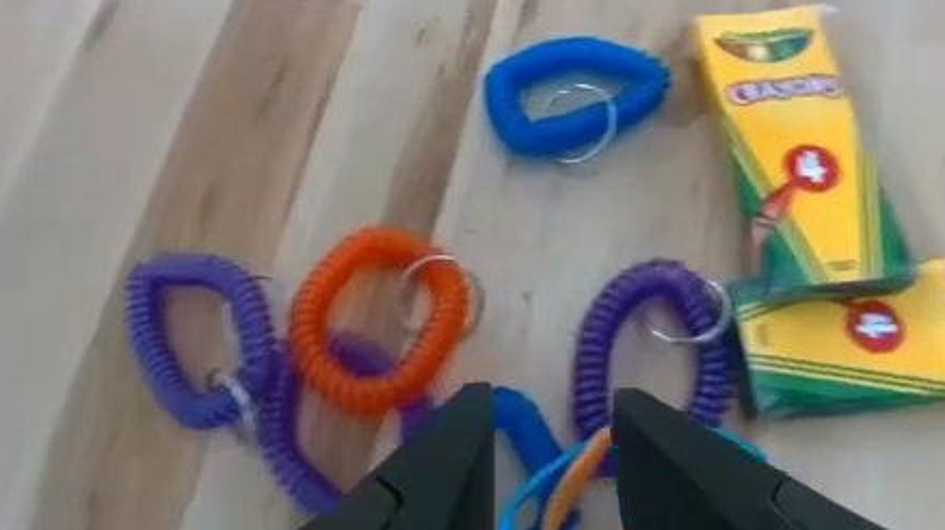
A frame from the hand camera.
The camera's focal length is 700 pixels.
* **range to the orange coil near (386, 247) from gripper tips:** 4.1 inches
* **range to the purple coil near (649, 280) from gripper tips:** 3.7 inches
